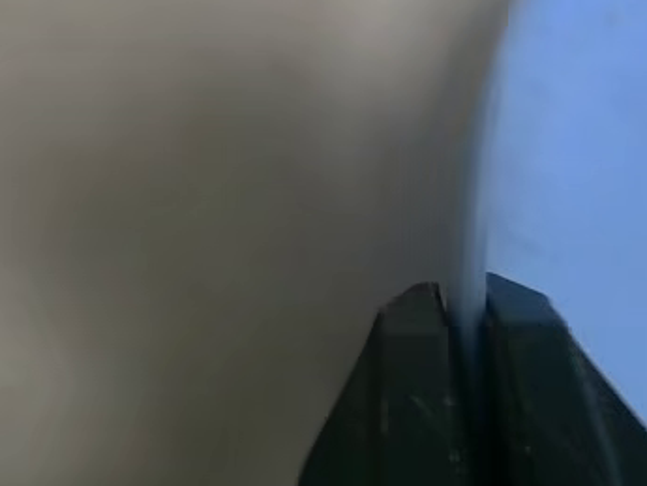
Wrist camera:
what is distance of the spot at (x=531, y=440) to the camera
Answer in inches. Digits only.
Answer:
2.5
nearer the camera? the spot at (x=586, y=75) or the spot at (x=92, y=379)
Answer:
spot at (x=92, y=379)
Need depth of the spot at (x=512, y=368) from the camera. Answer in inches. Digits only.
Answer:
2.8
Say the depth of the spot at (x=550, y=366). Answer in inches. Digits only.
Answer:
2.8
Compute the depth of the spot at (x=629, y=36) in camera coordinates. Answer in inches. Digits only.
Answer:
5.0
